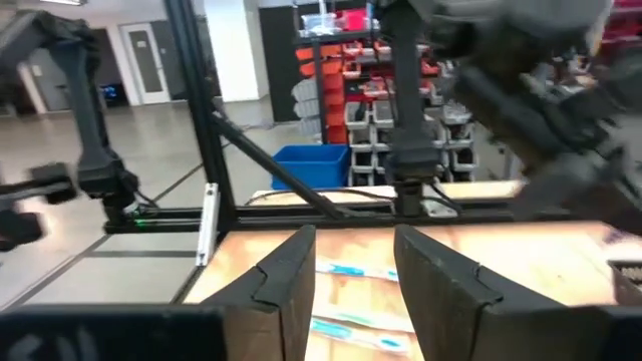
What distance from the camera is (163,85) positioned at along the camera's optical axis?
5.092 m

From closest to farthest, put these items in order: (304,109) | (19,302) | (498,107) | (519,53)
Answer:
(519,53) < (498,107) < (19,302) < (304,109)

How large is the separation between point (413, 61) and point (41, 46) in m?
0.618

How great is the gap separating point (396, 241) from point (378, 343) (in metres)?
0.332

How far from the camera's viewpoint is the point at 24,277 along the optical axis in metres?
1.974

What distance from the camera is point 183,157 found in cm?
366.8

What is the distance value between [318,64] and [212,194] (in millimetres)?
2055

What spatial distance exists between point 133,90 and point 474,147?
16.585 ft

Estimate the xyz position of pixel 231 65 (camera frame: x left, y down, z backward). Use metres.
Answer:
(1.408, -1.792, -4.982)

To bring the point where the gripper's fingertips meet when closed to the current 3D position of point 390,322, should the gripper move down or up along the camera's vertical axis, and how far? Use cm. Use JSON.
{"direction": "down", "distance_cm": 15.9}

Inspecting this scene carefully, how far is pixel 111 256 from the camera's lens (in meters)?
2.071

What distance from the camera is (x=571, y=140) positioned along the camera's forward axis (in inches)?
10.02

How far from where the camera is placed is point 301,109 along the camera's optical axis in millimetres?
2687

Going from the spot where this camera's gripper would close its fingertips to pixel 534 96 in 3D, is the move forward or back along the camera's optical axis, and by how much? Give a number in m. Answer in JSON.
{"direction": "forward", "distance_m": 0.155}

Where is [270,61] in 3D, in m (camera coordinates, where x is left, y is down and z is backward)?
(0.660, -1.520, -4.091)

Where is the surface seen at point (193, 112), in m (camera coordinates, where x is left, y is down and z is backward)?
(0.223, -0.119, -0.557)

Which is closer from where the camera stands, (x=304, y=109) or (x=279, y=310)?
(x=279, y=310)

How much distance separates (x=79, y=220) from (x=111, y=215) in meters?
2.530

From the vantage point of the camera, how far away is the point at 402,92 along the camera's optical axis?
1.782 ft

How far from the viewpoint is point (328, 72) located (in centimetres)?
243.7

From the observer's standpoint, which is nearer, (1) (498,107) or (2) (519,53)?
(2) (519,53)

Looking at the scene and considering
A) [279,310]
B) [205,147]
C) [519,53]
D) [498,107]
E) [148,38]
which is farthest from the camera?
[148,38]

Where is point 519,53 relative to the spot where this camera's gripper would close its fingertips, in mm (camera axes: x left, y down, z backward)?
(-135, -113, -128)

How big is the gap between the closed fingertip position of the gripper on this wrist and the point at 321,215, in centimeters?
53.7

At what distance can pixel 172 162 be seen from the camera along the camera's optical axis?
11.665 ft

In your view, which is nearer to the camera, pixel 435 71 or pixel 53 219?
pixel 435 71

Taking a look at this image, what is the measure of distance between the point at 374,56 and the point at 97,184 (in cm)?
180.5
